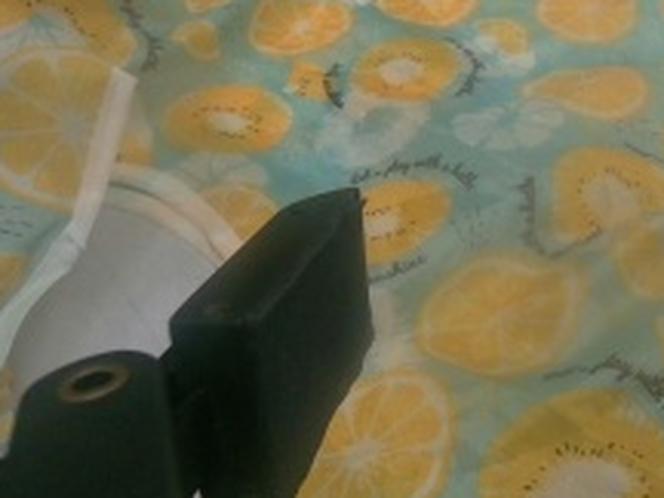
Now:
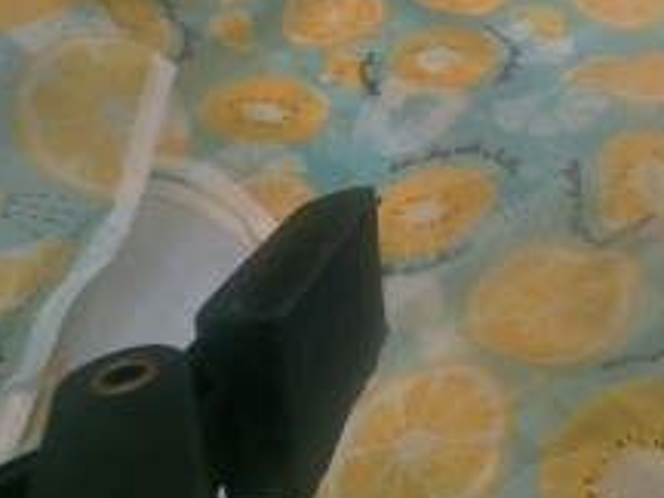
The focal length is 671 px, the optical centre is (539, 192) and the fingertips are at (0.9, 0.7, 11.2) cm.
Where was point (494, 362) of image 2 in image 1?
[442, 373]
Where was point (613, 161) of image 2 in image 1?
[567, 176]
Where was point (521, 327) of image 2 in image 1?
[470, 338]
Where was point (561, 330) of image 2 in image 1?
[507, 341]
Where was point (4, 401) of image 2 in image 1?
out of view
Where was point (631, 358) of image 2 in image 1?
[573, 370]
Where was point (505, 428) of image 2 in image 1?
[449, 437]
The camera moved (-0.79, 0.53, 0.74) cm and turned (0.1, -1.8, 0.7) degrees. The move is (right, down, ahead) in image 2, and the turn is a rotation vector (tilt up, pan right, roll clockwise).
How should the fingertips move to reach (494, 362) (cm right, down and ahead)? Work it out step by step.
In image 1: (442, 373)
Lens distortion: small
With the camera's turn undone = (442, 373) rotated by (-0.1, 1.8, -0.7) degrees = (466, 375)
Shift in x = 466 - 494 = -28 px
Pixels from centre = 466 - 539 = -73 px
Depth = (focal length · move right - pixels from centre · move ahead) / shift = (671 · (-0.79) - (-73) · 0.74) / (-28) = (-530.09 - (-54.02)) / (-28) = -476.07 / (-28) = 17.0 cm
Right of the camera = (x - centre x) · depth / focal length = (494 - 539) · 17.0 / 671 = -1.1 cm
Down from the camera = (y - centre y) · depth / focal length = (362 - 192) · 17.0 / 671 = 4.3 cm
From the fingertips = (right, down, depth) - fingertips = (-1.1, 4.3, 17.0) - (0.9, 0.7, 11.2) = (-2.0, 3.6, 5.8) cm
Would closing now pinch that exact spot? no
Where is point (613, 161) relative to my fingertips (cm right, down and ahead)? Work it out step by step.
In image 1: (567, 176)
Lens distortion: small
With the camera's turn undone = (567, 176) rotated by (-0.1, 1.8, -0.7) degrees = (588, 177)
Shift in x = 588 - 613 = -25 px
Pixels from centre = 588 - 539 = 49 px
Depth = (focal length · move right - pixels from centre · move ahead) / shift = (671 · (-0.79) - 49 · 0.74) / (-25) = (-530.09 - 36.26) / (-25) = -566.35 / (-25) = 22.7 cm
Right of the camera = (x - centre x) · depth / focal length = (613 - 539) · 22.7 / 671 = 2.5 cm
Down from the camera = (y - centre y) · depth / focal length = (161 - 192) · 22.7 / 671 = -1.0 cm
From the fingertips = (right, down, depth) - fingertips = (2.5, -1.0, 22.7) - (0.9, 0.7, 11.2) = (1.6, -1.7, 11.5) cm
Would closing now pinch that exact spot? no
